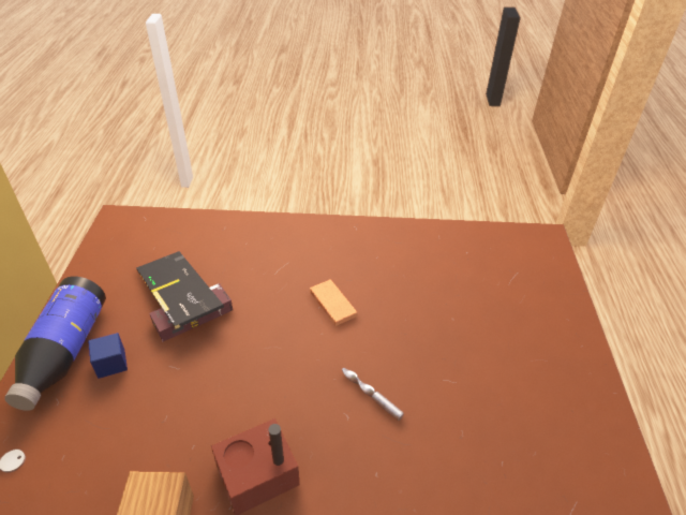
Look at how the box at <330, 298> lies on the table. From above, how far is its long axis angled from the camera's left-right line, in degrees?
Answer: approx. 59°
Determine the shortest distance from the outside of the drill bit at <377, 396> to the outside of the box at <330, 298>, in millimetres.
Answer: approx. 67mm
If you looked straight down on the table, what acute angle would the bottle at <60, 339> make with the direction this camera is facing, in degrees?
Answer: approx. 4°
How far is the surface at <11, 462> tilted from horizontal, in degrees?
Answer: approx. 1°
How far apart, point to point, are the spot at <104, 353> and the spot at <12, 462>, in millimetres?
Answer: approx. 134mm
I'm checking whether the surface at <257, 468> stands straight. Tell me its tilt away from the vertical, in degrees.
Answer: approx. 90°
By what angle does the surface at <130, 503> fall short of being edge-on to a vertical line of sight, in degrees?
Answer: approx. 90°
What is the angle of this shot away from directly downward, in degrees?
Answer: approx. 47°
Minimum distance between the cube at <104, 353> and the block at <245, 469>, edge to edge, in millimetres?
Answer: approx. 165mm
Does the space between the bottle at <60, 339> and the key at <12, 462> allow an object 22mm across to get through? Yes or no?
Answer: yes
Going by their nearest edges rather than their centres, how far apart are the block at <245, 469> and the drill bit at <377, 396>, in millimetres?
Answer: approx. 103mm
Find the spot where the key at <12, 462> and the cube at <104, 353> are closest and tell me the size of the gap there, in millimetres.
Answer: approx. 101mm
